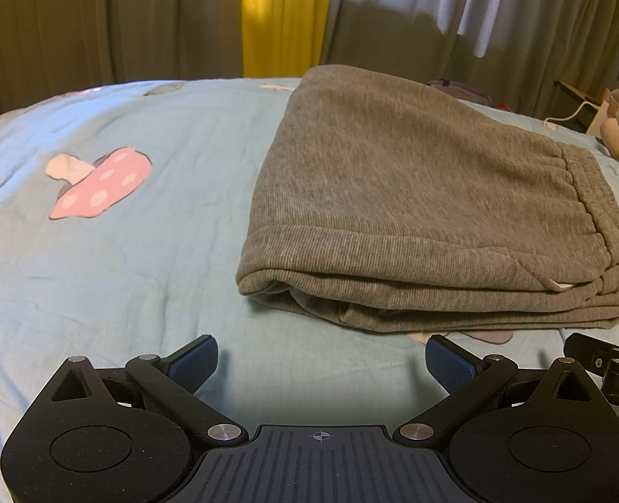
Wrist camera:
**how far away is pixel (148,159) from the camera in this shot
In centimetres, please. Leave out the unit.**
27

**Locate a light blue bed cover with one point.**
(166,232)

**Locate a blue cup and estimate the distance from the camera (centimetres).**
not visible

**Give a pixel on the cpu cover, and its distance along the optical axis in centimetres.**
not visible

